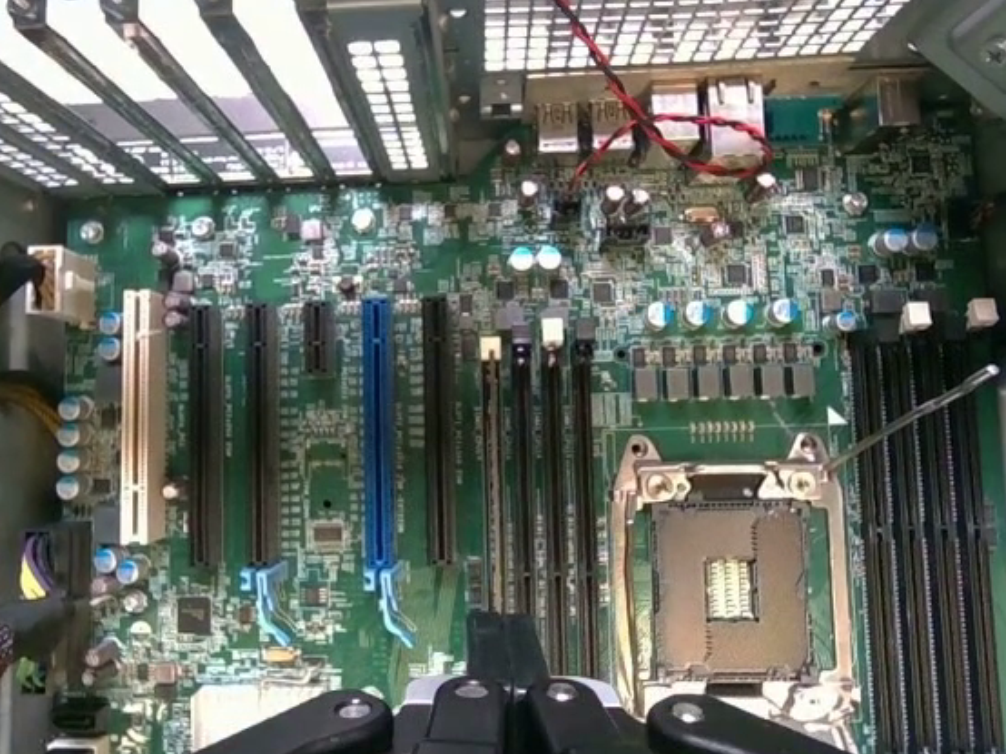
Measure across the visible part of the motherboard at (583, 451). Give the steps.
Physical span ≈ 31.9 cm
Edges: (60, 480), (995, 429)
Span in pixels = √((995 − 60)² + (480 − 429)²) = 936 px
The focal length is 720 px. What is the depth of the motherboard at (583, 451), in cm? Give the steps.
Depth = focal length × physical span / span in pixels = 720 × 31.9 / 936 = 24.5 cm
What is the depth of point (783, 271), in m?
0.25
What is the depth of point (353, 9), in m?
0.15
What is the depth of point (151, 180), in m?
0.25
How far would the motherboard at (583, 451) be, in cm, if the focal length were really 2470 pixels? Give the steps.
Depth = focal length × physical span / span in pixels = 2470 × 31.9 / 936 = 84.2 cm
